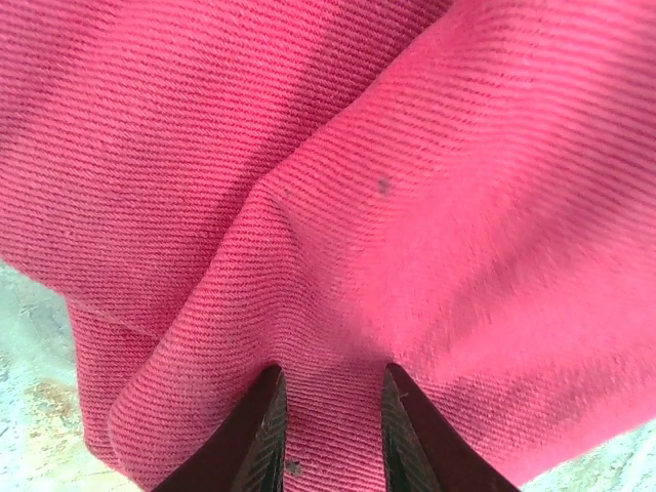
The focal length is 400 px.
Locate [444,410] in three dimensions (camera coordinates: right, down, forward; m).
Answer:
(0.030, 0.041, 0.101)

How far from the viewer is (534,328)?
9.4cm

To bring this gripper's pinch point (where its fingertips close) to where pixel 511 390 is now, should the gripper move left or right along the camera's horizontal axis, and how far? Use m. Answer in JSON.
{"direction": "right", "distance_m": 0.045}

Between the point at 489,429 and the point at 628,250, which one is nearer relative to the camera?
the point at 628,250

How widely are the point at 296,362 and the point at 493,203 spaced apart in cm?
5.7

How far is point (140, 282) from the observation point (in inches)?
3.52

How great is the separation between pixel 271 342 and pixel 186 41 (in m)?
0.064

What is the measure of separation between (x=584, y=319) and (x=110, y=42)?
11.5 cm

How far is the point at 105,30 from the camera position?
0.073 metres

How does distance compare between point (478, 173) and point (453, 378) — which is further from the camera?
point (453, 378)

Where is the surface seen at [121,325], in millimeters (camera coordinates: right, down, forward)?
(-49, 18, 94)

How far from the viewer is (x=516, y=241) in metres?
0.087

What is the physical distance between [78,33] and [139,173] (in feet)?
0.087

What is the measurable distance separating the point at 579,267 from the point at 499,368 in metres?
0.031

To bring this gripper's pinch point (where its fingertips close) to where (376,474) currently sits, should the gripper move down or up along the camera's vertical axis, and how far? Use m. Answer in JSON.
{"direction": "down", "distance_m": 0.024}

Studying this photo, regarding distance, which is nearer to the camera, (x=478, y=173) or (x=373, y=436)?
(x=478, y=173)

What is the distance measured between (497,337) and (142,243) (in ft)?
0.275

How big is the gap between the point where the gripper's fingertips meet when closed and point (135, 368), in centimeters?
4.8

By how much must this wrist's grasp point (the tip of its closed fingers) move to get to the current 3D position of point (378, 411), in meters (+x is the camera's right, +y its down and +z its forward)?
(0.011, 0.008, 0.005)

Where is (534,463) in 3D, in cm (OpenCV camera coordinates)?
(5.5, 5.7, 10.6)

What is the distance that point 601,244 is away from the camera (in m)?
0.082

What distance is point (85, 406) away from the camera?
0.324 feet

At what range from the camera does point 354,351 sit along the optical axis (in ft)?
0.309

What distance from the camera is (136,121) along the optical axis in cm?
7.8

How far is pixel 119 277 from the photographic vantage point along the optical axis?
88mm
